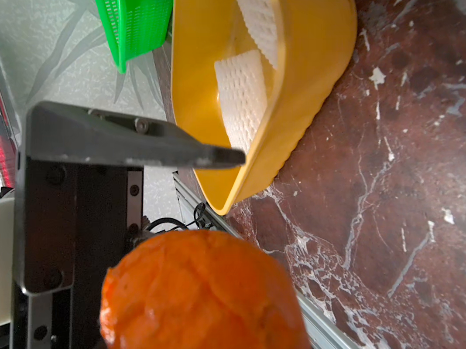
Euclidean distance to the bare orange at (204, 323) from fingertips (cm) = 3.8
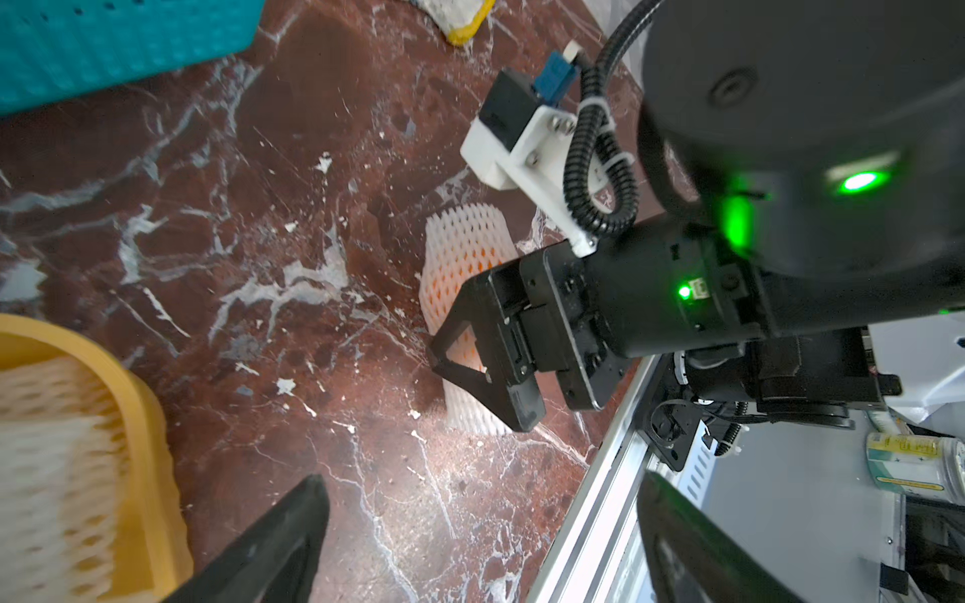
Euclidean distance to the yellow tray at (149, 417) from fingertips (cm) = 13.3
